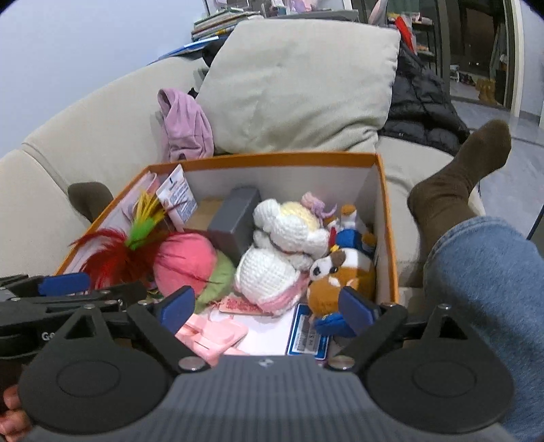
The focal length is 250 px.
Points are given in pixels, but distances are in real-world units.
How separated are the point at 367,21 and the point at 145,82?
1212mm

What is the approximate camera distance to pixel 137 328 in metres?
0.070

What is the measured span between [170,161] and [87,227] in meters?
0.227

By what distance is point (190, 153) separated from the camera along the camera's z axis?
488mm

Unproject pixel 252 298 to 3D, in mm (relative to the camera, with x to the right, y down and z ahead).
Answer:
(-15, 67, 243)

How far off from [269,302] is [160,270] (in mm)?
117

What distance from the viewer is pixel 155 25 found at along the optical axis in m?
0.713

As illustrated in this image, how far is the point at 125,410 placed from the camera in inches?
1.38

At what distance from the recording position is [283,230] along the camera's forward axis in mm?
240

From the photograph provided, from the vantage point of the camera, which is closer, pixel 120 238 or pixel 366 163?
pixel 366 163

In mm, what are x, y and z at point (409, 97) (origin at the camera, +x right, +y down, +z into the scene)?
(320, -299, 452)

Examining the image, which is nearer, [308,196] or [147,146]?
[308,196]

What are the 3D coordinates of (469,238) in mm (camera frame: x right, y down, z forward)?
(187, 8, 183)

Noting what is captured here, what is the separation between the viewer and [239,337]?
0.228 metres

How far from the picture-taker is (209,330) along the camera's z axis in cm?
22.7

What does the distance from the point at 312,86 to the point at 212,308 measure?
1.360ft

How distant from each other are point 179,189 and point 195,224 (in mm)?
50

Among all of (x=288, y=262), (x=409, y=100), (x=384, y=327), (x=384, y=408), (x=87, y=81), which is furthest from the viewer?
(x=87, y=81)

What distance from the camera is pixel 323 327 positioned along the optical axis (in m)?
0.196

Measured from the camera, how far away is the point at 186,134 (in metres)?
0.470

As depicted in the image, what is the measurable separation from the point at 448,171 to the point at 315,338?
0.307 m

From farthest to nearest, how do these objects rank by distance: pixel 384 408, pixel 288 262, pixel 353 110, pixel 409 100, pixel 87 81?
pixel 87 81 → pixel 409 100 → pixel 353 110 → pixel 288 262 → pixel 384 408

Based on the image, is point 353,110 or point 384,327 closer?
point 384,327
